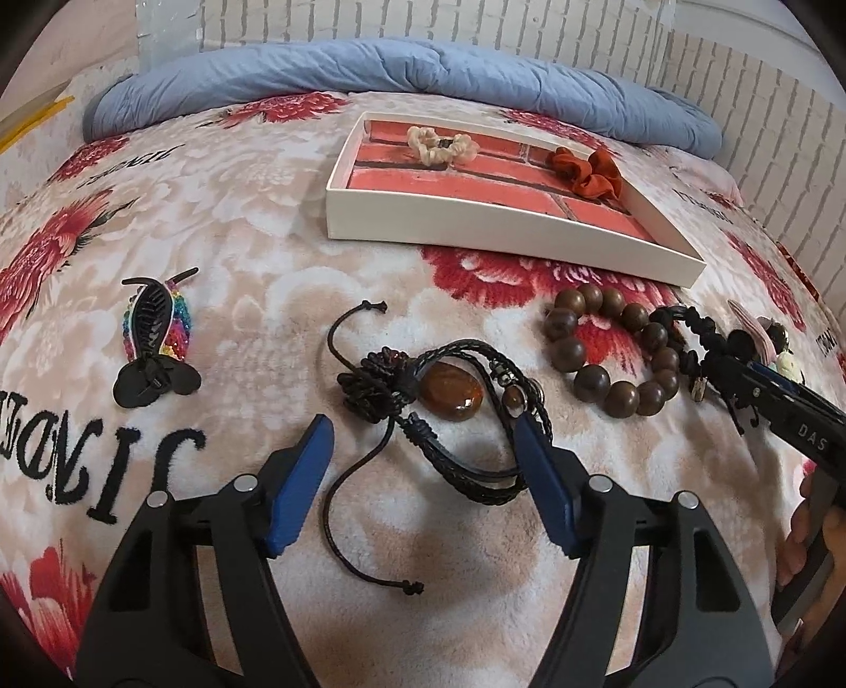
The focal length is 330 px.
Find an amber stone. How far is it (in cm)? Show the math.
Position in the image: (450, 397)
Opposite edges: (436, 415), (465, 370)
Span in pixels = sqrt((465 - 436)^2 + (415 - 370)^2) = 54 px
Real span ≈ 2.3 cm
Depth = focal length * real span / span in pixels = 330 * 2.3 / 54 = 14.1 cm
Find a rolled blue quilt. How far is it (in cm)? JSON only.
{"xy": [370, 80], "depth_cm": 56.4}
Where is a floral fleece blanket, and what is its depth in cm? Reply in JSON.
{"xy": [238, 223], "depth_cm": 19.8}
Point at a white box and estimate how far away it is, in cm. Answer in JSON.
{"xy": [476, 223], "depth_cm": 19.1}
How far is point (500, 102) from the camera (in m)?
0.626
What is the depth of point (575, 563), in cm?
9.6
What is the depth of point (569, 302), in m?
0.177
